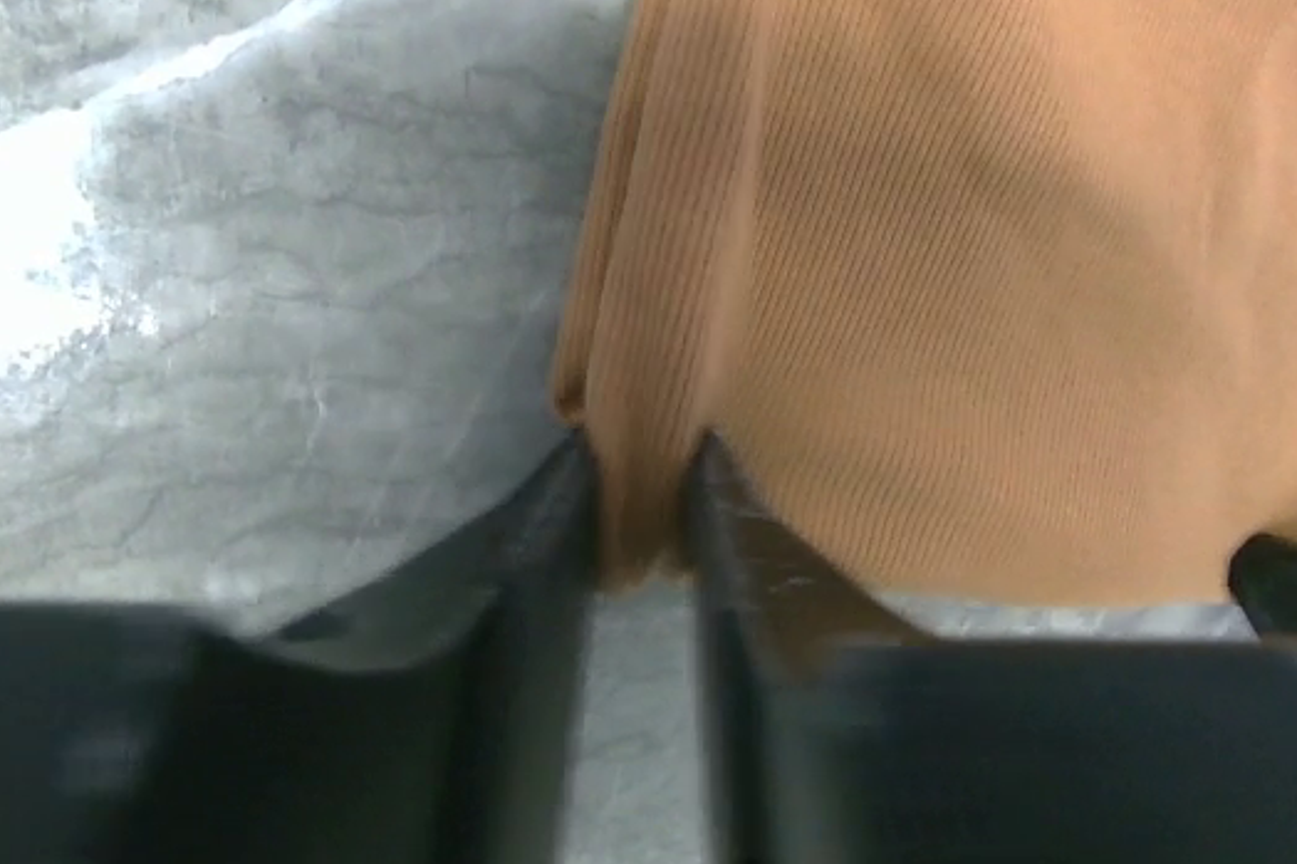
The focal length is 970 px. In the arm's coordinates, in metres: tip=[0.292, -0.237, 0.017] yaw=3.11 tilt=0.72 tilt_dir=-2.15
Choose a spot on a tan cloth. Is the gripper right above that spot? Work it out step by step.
Tan cloth: pixel (1033, 204)
Going straight down, the gripper lands at: (641, 450)
Offset right in the image ~ 0.066 m
Offset up in the image ~ 0.036 m
Image right, in the arm's axes = (cos(yaw), sin(yaw)) = (cos(3.11), sin(3.11)) = (-1.000, 0.032)
Image up, in the arm's axes = (-sin(yaw), cos(yaw)) = (-0.032, -1.000)
Move = offset right * image right + offset up * image up = 0.066 * (-1.000, 0.032) + 0.036 * (-0.032, -1.000) = (-0.067, -0.034) m
New position = tip + move = (0.292, -0.237) + (-0.067, -0.034) = (0.225, -0.271) m
Distance to move = sqrt((-0.067)**2 + (-0.034)**2) = 0.075 m
Lined up (within 0.02 m)? 0.075 >= 0.02, so no
